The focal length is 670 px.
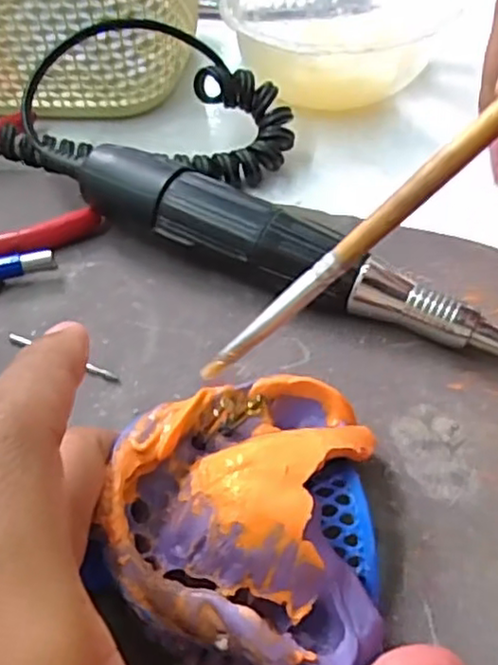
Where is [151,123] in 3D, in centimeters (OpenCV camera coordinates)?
(-4.5, -9.7, 30.3)

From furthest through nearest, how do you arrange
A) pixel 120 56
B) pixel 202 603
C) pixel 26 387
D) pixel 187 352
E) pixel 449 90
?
pixel 449 90
pixel 120 56
pixel 187 352
pixel 202 603
pixel 26 387

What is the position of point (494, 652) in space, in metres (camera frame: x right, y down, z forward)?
(0.053, 0.070, 0.154)

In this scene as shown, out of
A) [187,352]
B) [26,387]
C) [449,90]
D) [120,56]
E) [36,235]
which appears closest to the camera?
[26,387]

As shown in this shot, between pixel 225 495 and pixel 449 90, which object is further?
pixel 449 90

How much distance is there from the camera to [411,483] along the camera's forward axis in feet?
0.596

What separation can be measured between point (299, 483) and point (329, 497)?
0.59 inches

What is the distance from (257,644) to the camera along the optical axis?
0.127 metres

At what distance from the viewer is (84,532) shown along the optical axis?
0.436 feet

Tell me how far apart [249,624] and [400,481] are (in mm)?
69

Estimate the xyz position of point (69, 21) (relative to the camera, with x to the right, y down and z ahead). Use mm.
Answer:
(-74, -128, 264)

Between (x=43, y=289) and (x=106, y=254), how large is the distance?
0.028 metres

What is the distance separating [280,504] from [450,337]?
8.9 centimetres

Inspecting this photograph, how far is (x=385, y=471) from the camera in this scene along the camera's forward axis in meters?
0.184

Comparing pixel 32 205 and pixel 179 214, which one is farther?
pixel 32 205

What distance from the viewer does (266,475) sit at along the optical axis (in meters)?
0.149

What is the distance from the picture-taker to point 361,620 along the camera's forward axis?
0.145m

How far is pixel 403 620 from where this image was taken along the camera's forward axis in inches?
6.21

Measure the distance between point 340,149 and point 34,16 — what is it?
139 mm

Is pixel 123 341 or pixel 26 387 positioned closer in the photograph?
pixel 26 387

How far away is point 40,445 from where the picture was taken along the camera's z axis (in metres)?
0.104

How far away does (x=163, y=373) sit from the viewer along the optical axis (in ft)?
0.668

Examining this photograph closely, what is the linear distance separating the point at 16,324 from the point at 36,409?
0.119 m
